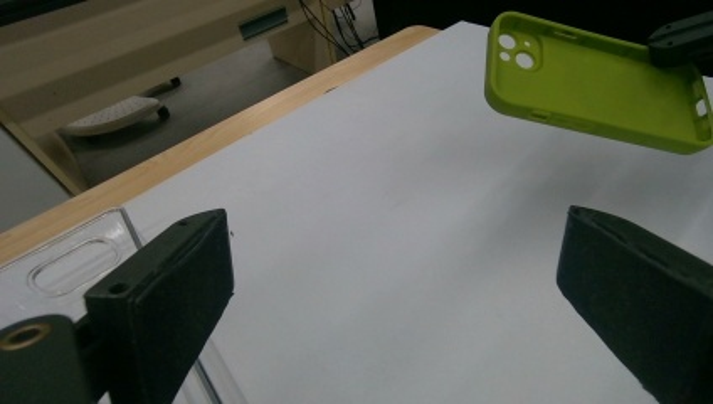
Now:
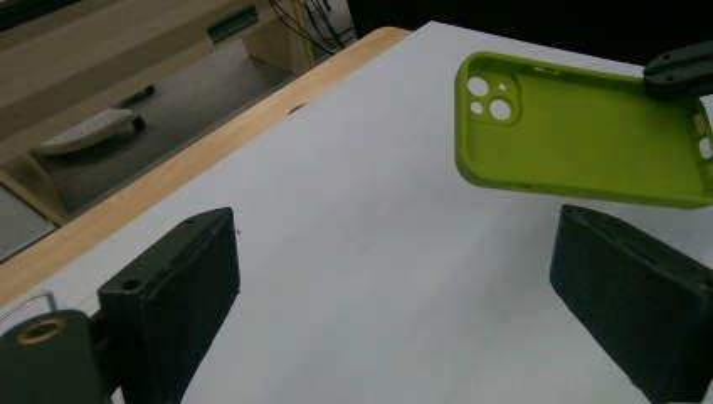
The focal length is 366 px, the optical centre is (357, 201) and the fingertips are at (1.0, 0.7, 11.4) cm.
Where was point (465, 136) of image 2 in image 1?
[494, 74]
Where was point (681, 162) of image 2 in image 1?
[679, 115]
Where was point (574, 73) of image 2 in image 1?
[589, 37]
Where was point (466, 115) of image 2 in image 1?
[496, 60]
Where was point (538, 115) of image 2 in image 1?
[557, 67]
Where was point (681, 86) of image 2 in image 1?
[680, 50]
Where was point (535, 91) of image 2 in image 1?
[555, 50]
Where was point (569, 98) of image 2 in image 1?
[583, 58]
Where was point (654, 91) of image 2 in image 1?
[657, 55]
